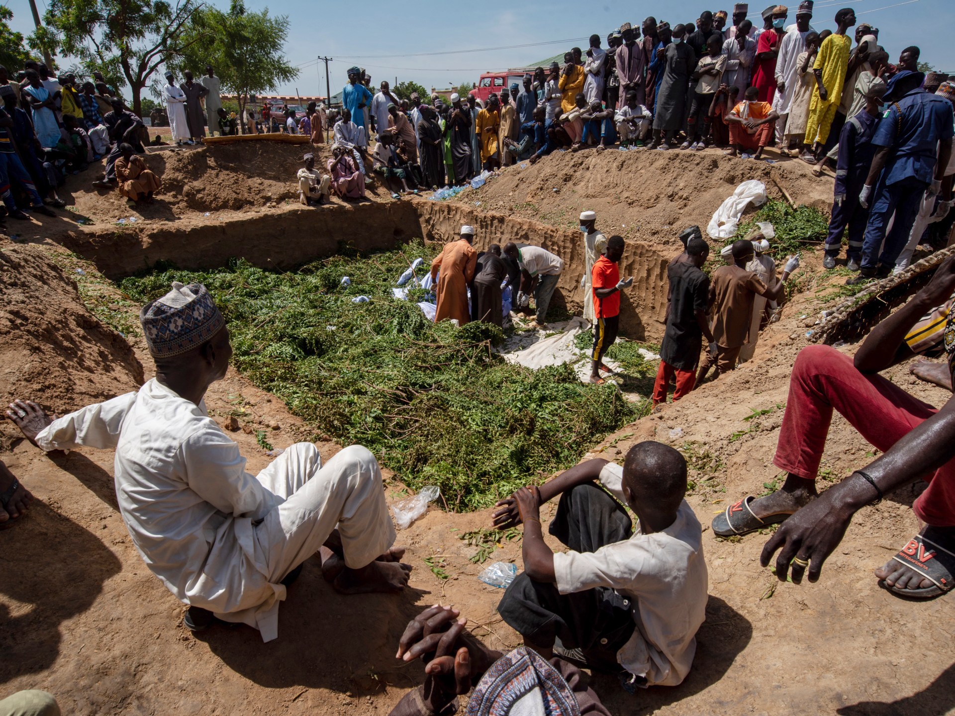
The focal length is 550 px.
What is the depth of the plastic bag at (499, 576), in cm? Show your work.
Edges: (478, 575), (515, 575)
True size ≈ 21.8 cm
Size in pixels = 515 − 478 = 37 px
Distance from the camera = focal length × true size ÷ size in pixels = 550 × 21.8 ÷ 37 = 324.1 cm
